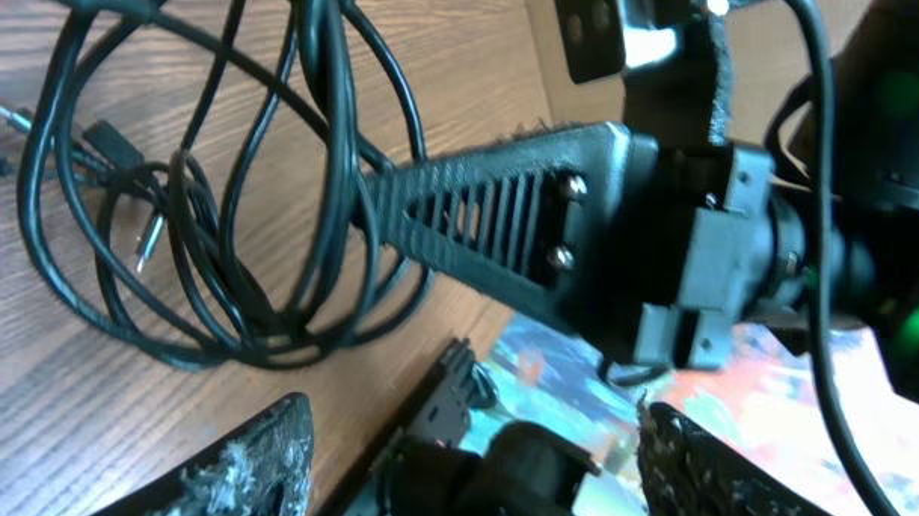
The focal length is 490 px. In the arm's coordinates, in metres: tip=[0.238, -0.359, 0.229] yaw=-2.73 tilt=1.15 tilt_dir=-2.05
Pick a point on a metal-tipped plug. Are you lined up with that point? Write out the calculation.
Metal-tipped plug: at (156, 224)
Going straight down, the gripper lands at: (9, 361)
Error right in the picture ≈ 0.050 m
Error up in the picture ≈ 0.070 m
Picture right, in the arm's axes = (cos(yaw), sin(yaw)) = (cos(-2.73), sin(-2.73)) = (-0.916, -0.400)
Picture up, in the arm's axes = (-sin(yaw), cos(yaw)) = (0.400, -0.916)
Move = error right * picture right + error up * picture up = 0.050 * (-0.916, -0.400) + 0.070 * (0.400, -0.916) = (-0.018, -0.084) m
Goal = tip + move = (0.238, -0.359) + (-0.018, -0.084) = (0.220, -0.443) m
Distance to move = sqrt((-0.018)^2 + (-0.084)^2) = 0.086 m
Lined up (within 0.02 m)? 0.086 >= 0.02, so no
